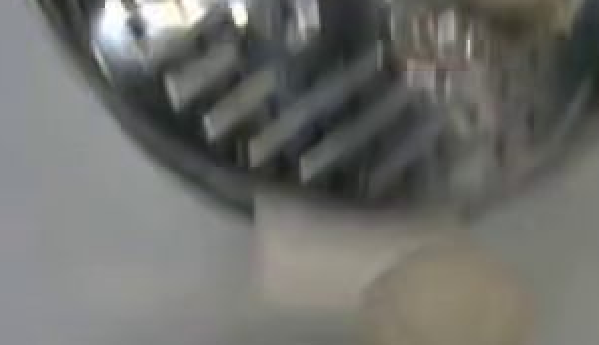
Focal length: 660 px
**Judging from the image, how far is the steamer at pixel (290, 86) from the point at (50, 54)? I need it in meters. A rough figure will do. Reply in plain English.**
Roughly 0.23 m in a straight line.

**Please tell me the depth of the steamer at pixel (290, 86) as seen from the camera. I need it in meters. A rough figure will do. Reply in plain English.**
0.34 m from the camera.

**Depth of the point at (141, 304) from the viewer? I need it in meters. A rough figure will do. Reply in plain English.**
Its depth is about 0.46 m.

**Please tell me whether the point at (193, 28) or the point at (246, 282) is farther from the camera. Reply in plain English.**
Probably the point at (246, 282).

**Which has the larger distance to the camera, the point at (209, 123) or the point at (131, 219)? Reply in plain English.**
the point at (131, 219)

